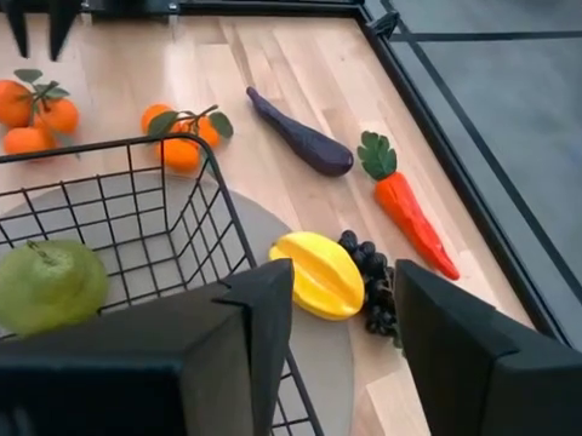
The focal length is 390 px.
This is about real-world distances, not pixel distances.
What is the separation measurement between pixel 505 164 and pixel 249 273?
217.9cm

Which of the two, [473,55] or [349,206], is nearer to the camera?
[349,206]

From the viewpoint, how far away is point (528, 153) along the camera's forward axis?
80.49 inches

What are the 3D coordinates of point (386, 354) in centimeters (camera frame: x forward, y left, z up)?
(40.5, -9.9, -14.2)

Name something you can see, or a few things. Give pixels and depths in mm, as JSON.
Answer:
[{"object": "grapes", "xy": [370, 285], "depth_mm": 396}]

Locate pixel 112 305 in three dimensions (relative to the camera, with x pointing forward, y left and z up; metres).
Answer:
(0.352, 0.160, -0.079)

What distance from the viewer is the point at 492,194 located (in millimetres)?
1828

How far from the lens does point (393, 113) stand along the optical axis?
1.917 feet

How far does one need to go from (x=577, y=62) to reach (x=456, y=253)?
9.927 ft

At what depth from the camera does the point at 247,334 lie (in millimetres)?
65

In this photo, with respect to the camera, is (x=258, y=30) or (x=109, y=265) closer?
(x=109, y=265)

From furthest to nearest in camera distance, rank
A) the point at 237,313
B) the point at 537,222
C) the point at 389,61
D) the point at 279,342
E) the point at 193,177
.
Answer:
the point at 537,222
the point at 389,61
the point at 193,177
the point at 279,342
the point at 237,313

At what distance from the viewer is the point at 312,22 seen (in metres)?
0.635

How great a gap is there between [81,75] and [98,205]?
181 mm

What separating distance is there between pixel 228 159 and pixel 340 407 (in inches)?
11.50

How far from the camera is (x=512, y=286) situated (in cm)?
48.8

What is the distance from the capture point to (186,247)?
1.230 feet

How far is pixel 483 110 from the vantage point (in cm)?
212.7
